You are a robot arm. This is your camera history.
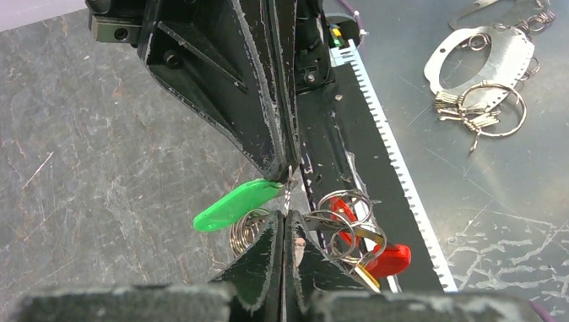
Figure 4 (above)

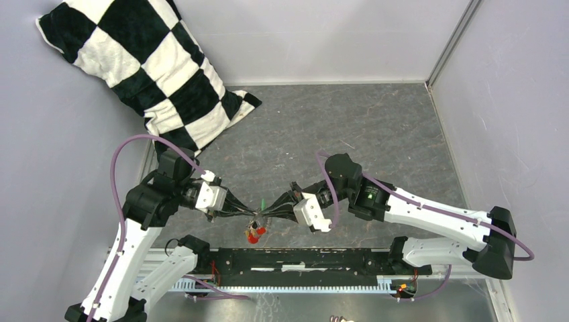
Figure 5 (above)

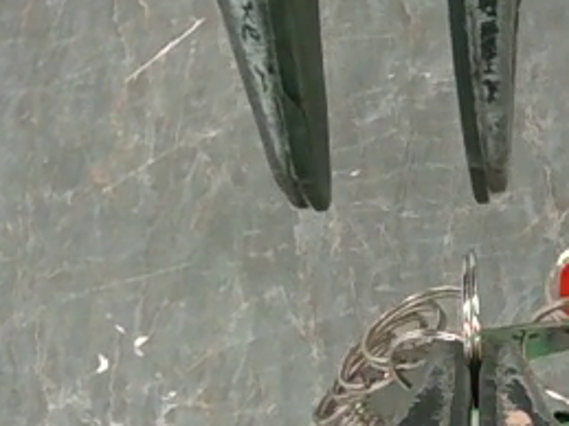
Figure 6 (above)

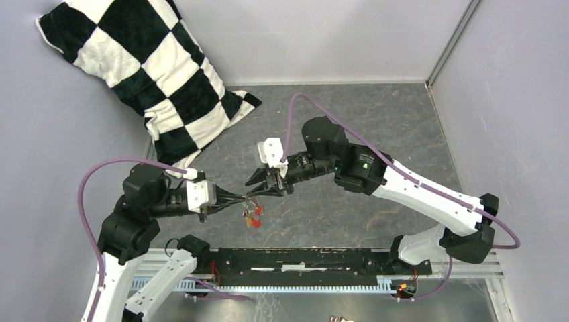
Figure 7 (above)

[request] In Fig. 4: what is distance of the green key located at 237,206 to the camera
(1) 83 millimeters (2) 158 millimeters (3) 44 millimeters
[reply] 2
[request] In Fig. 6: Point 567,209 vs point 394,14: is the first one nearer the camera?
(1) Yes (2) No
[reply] 1
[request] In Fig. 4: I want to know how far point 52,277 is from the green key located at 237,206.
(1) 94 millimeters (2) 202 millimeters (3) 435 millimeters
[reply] 3
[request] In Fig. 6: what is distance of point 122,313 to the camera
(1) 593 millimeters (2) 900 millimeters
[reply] 1
